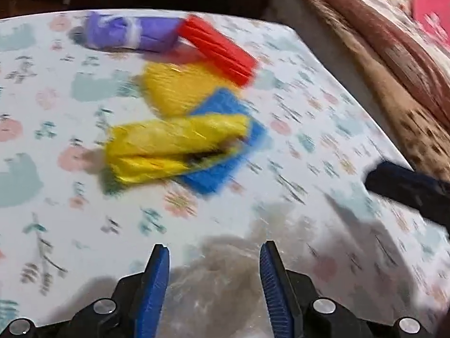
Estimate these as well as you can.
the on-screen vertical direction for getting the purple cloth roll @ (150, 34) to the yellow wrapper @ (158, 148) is down
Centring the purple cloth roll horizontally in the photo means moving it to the right.
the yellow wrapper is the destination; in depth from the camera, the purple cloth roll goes closer
